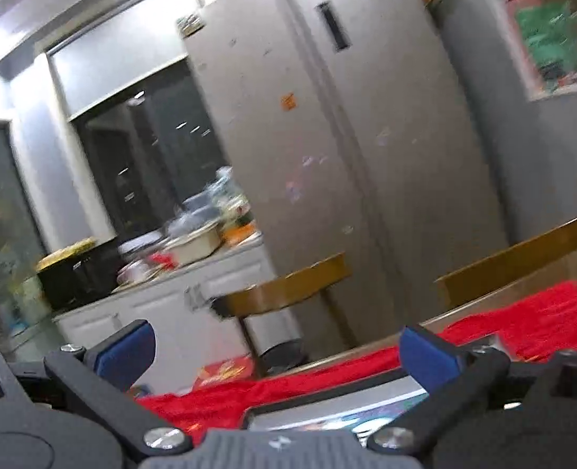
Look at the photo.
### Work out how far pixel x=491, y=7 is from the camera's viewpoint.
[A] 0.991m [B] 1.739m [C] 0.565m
[A] 0.991m

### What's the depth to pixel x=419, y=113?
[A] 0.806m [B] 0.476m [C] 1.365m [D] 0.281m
[C] 1.365m

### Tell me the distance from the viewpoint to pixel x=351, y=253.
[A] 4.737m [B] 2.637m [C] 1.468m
[C] 1.468m

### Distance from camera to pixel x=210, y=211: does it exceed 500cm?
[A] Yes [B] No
[B] No

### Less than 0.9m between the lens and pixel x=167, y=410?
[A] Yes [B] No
[A] Yes

